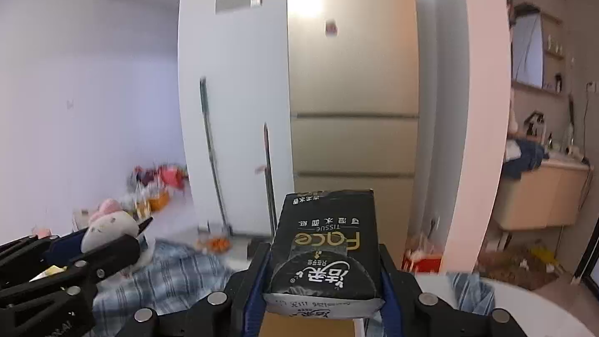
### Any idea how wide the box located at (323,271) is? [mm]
Around 45 millimetres, I'd say.

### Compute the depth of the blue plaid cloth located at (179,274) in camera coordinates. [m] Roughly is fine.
Looks like 0.42 metres.

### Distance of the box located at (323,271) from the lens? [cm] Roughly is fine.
It's about 10 centimetres away.

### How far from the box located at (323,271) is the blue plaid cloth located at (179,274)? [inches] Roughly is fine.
Around 17 inches, point to point.

